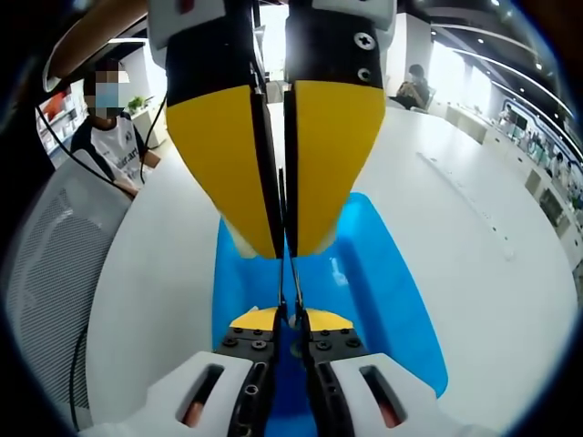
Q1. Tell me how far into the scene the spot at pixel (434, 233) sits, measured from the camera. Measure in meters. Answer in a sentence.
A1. The z-distance from the camera to the spot at pixel (434, 233) is 0.188 meters.

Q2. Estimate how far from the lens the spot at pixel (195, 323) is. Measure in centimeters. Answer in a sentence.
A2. The estimated depth of the spot at pixel (195, 323) from the camera is 13.1 centimeters.

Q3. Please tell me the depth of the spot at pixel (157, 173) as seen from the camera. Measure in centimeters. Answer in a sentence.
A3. The range from the camera to the spot at pixel (157, 173) is 31.2 centimeters.

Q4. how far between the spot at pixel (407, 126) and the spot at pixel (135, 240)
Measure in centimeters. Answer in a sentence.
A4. The distance of the spot at pixel (407, 126) from the spot at pixel (135, 240) is about 71.8 centimeters.

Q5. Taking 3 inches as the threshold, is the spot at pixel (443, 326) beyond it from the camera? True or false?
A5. True.

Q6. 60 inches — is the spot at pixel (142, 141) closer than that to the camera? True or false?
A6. True.

